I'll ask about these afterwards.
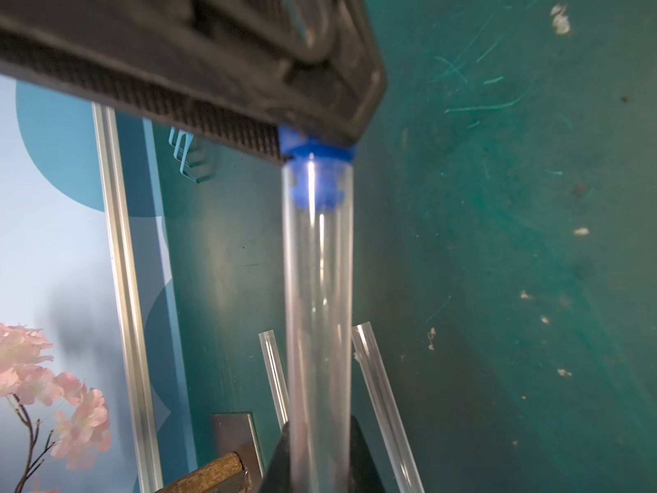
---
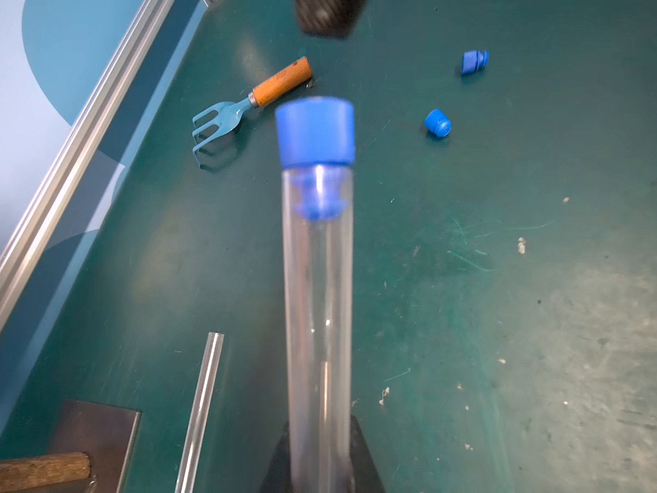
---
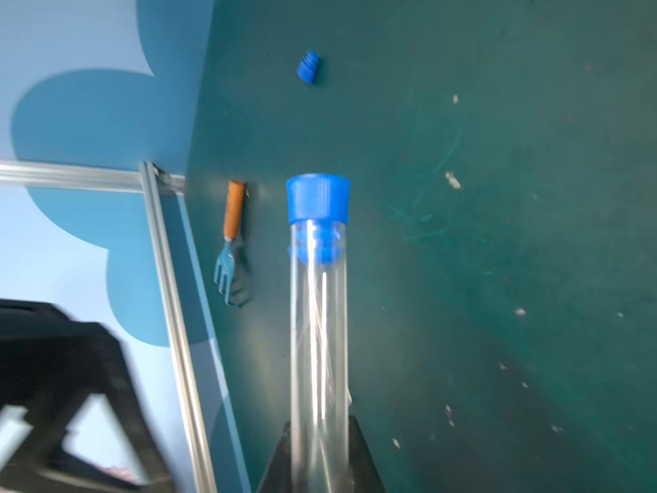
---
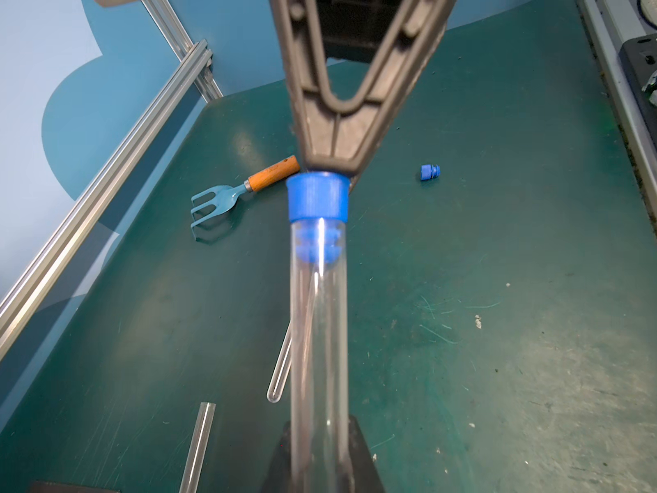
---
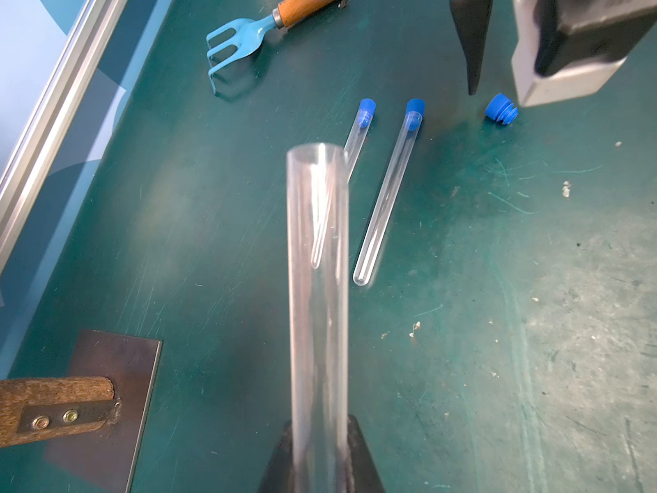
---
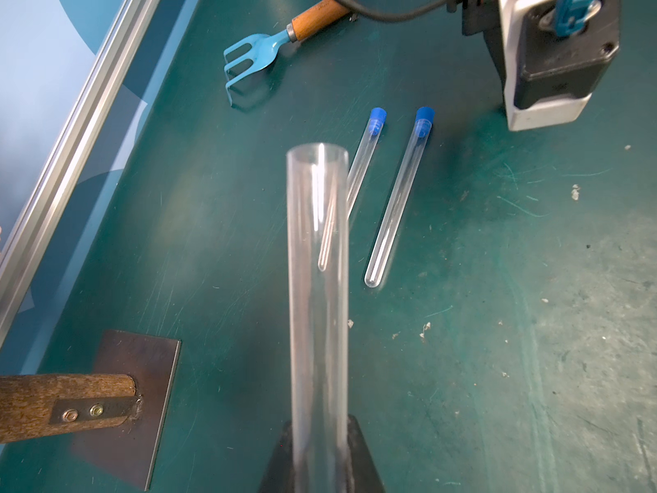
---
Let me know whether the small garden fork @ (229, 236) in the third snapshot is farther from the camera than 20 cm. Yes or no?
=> Yes.
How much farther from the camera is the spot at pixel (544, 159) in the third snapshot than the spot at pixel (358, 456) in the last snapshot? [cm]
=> 7.2 cm.
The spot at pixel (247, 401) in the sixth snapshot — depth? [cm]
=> Approx. 24.2 cm.
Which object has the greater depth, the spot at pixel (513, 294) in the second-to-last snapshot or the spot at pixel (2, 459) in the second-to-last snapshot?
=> The spot at pixel (2, 459) in the second-to-last snapshot.
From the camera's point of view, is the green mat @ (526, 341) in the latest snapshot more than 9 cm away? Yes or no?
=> Yes.
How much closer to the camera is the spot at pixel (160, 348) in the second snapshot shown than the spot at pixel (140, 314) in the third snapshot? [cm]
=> 25.9 cm.
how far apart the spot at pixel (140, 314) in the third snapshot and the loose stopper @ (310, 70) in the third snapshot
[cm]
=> Approx. 54.3 cm.
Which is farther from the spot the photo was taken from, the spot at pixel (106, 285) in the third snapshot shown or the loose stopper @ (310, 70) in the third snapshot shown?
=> The spot at pixel (106, 285) in the third snapshot shown.
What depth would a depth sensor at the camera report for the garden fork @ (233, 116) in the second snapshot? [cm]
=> Approx. 37.0 cm.
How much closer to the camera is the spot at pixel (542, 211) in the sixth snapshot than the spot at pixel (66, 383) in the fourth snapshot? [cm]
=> 12.7 cm.
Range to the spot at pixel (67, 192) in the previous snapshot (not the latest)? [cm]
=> Approx. 39.0 cm.
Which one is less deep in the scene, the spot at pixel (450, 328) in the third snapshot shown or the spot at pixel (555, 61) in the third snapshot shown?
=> The spot at pixel (555, 61) in the third snapshot shown.
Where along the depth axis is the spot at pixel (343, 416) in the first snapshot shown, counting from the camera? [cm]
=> Approx. 6.4 cm.
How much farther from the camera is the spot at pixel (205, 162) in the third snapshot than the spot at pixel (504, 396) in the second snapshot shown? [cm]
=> 39.1 cm.
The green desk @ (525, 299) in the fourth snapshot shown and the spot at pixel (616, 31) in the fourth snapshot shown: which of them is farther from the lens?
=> The spot at pixel (616, 31) in the fourth snapshot shown.
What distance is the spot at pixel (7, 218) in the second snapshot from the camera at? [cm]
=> Approx. 35.4 cm.
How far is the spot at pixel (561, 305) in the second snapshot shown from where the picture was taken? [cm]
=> Approx. 17.9 cm.
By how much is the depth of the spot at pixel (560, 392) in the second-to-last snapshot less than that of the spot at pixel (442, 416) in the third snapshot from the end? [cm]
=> 3.8 cm.
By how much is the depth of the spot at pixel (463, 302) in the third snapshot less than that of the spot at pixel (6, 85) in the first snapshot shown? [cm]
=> 25.1 cm.
